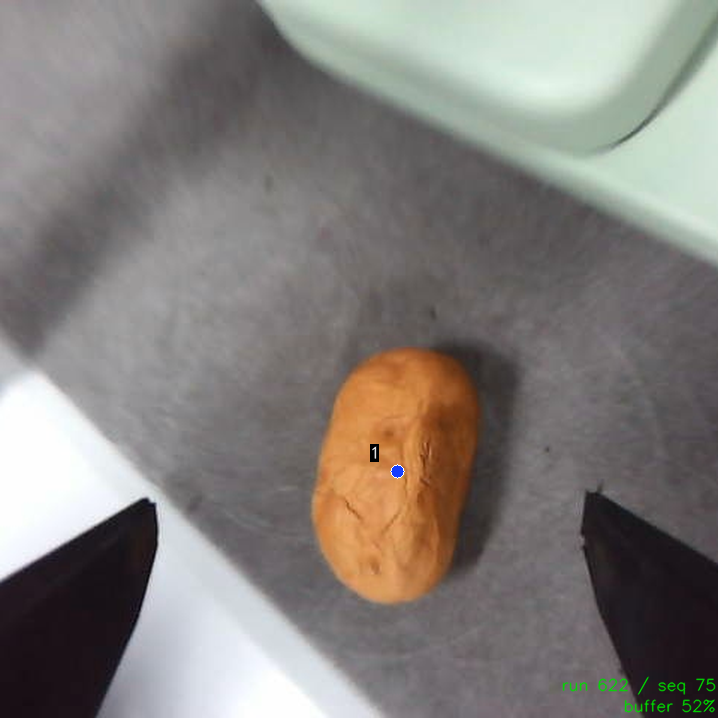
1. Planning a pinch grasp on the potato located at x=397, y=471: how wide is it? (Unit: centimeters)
approximately 5.7 centimetres
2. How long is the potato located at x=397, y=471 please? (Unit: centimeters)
approximately 9.1 centimetres
